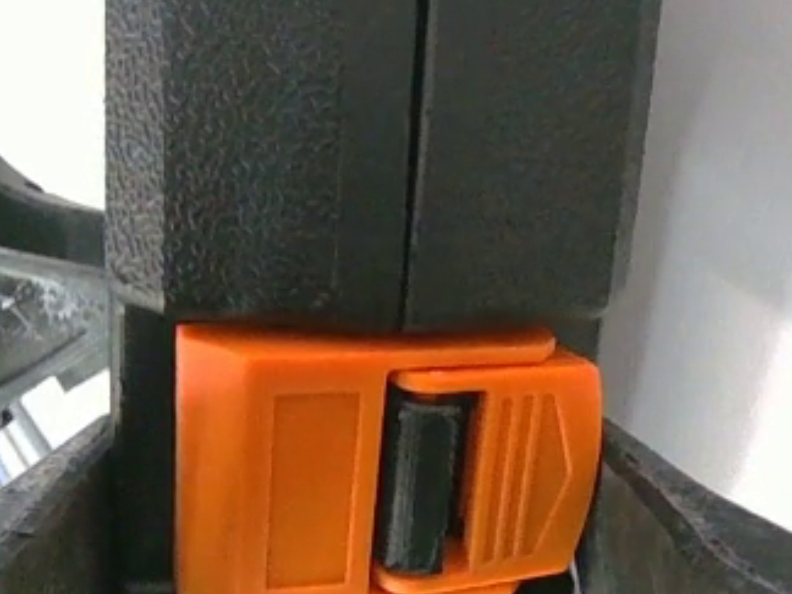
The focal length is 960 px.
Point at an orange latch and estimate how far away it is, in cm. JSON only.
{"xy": [279, 411], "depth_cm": 10.8}
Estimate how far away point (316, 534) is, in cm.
11.2
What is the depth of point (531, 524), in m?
0.120
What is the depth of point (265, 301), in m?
0.110
